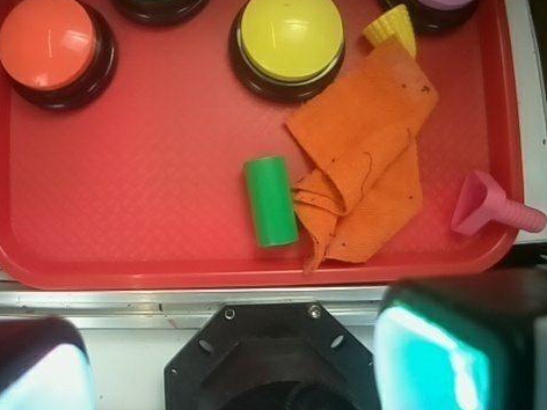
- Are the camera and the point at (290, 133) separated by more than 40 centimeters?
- No
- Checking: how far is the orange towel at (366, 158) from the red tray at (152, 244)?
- 16.0 centimeters
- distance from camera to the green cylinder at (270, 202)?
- 25.2 centimeters
